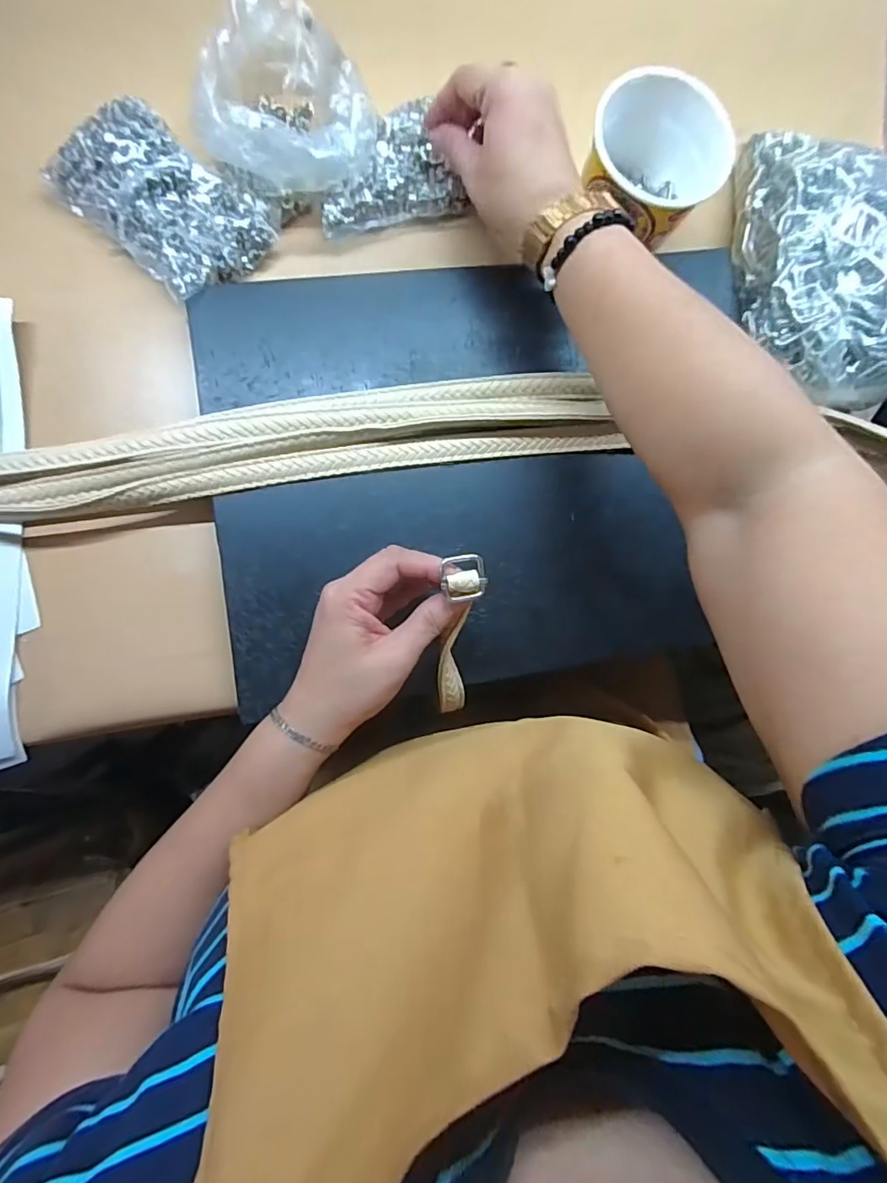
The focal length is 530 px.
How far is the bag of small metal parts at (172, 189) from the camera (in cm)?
36.2
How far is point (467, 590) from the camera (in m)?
0.329
